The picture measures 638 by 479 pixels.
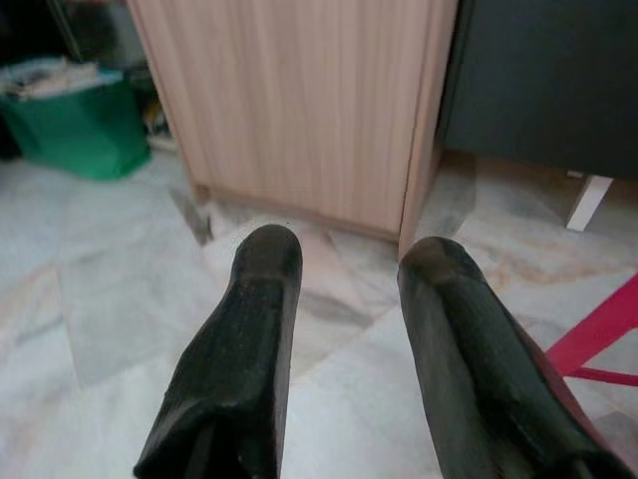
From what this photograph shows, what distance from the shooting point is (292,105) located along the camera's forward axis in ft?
2.524

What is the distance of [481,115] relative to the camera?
0.810 metres

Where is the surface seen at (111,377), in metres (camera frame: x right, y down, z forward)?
(-0.398, 0.263, 0.766)

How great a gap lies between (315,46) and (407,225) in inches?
15.69

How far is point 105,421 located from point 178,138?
61.3cm

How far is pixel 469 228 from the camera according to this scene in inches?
40.54

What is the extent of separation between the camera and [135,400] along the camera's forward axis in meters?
0.733

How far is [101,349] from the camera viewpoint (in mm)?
808

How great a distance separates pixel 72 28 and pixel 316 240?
94.8cm

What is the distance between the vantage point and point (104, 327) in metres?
0.845

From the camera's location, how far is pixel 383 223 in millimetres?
885

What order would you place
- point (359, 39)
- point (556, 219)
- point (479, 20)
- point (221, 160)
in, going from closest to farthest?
point (359, 39), point (479, 20), point (221, 160), point (556, 219)

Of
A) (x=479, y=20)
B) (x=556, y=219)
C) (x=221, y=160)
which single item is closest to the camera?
(x=479, y=20)

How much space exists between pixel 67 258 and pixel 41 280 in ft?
0.245

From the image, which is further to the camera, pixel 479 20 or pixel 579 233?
pixel 579 233

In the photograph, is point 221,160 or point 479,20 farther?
point 221,160

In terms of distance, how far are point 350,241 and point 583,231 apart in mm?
590

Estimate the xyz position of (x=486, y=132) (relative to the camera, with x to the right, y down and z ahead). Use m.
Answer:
(0.344, -0.222, 0.830)

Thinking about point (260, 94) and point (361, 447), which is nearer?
point (361, 447)

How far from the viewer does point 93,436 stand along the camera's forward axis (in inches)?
27.24

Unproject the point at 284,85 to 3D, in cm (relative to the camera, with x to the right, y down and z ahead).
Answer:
(-6.6, -28.6, 74.7)

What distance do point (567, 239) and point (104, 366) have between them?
3.547 ft

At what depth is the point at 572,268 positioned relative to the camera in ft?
3.018
